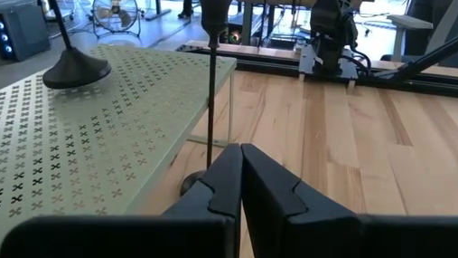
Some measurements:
Input: How far is the black candle stick holder at <216, 1> from the end of the gripper fingers?
Output: 0.190 m
